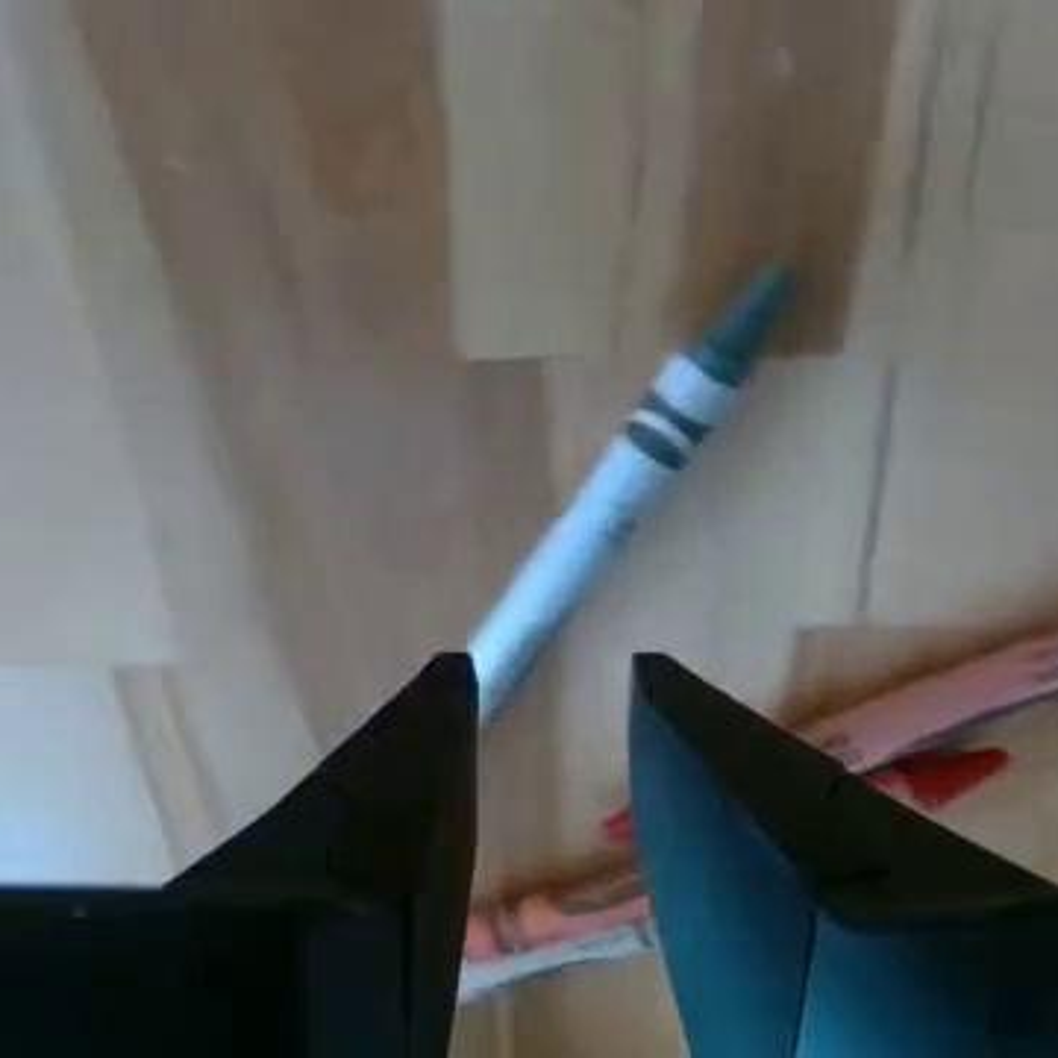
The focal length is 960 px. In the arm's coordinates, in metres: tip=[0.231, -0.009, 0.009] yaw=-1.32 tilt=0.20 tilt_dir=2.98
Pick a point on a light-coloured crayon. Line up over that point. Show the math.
Light-coloured crayon: pixel (630, 486)
Where the gripper would land: (561, 610)
Gap right in the picture: about 0.007 m
Gap up in the picture: about 0.018 m
Picture right, in the arm's axes = (cos(yaw), sin(yaw)) = (cos(-1.32), sin(-1.32)) = (0.248, -0.969)
Picture up, in the arm's axes = (-sin(yaw), cos(yaw)) = (0.969, 0.248)
Move = gap right * picture right + gap up * picture up = 0.007 * (0.248, -0.969) + 0.018 * (0.969, 0.248) = (0.019, -0.002) m
Goal = tip + move = (0.231, -0.009) + (0.019, -0.002) = (0.250, -0.011) m
Length of the move = sqrt(0.019^2 + (-0.002)^2) = 0.019 m
Lined up to begin with (within 0.02 m)? 0.019 < 0.02, so yes
